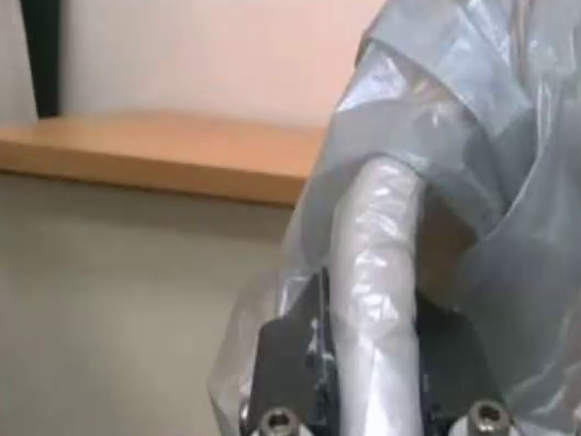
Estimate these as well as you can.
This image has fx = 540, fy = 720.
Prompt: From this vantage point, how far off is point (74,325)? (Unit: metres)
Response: Around 0.333 m.

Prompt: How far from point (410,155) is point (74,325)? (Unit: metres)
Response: ~0.261 m

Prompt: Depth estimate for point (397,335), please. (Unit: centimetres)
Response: About 11.5 cm.

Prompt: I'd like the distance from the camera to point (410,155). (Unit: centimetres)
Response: Looks like 13.9 cm.

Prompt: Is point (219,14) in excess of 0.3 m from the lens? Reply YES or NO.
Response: YES

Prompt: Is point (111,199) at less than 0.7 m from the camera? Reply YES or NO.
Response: YES

